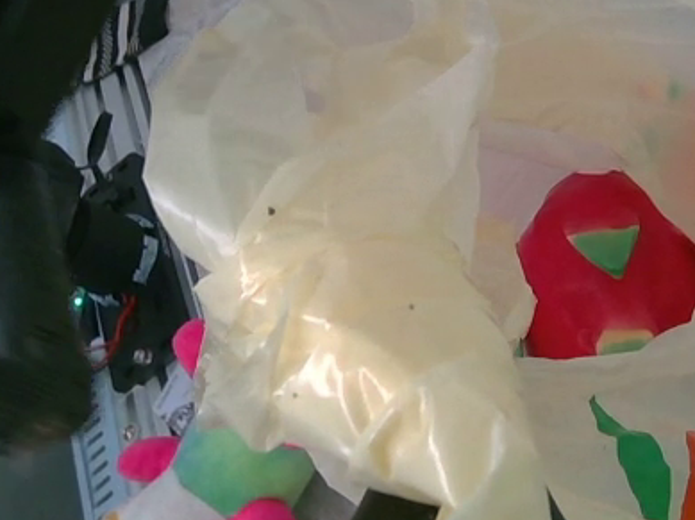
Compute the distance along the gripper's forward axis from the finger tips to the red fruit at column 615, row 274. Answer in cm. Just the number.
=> 15.2
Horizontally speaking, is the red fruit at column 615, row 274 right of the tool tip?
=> yes
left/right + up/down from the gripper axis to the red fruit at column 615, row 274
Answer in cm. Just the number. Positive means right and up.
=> (6.3, -8.4)
